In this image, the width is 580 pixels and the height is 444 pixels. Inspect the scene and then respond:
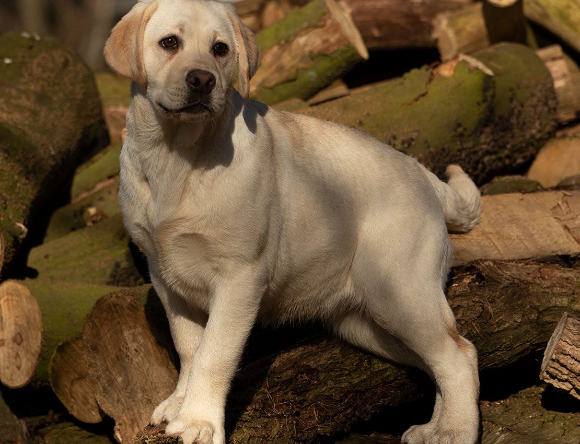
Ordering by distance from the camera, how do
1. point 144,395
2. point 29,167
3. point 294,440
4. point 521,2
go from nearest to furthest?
point 294,440
point 144,395
point 29,167
point 521,2

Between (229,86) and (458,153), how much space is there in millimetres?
3083

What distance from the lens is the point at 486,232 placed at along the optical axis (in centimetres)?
486

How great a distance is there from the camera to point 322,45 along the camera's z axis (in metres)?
6.62

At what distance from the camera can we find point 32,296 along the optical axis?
4.97 m

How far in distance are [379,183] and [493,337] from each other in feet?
3.86

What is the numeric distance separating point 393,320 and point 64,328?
2.44 metres

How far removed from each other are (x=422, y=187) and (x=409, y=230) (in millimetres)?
359

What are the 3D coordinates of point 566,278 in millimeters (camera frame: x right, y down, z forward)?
(1768, 359, 4407)

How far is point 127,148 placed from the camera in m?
3.77

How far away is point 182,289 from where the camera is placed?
12.3ft

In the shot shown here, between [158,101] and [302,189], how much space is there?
98 centimetres

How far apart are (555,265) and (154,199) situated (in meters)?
2.70

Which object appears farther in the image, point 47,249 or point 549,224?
point 47,249

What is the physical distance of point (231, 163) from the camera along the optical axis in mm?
3550

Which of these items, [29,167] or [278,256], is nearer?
[278,256]

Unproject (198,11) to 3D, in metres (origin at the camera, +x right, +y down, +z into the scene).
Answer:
(-0.47, -1.07, 3.47)

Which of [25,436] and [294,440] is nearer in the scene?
[294,440]

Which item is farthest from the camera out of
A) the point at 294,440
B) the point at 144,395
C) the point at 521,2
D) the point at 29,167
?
the point at 521,2

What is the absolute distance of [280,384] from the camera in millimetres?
3747

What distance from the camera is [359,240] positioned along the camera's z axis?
4.07 m

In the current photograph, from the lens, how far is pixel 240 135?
142 inches

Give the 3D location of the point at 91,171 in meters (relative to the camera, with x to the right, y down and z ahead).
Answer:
(-2.00, -0.51, 6.91)
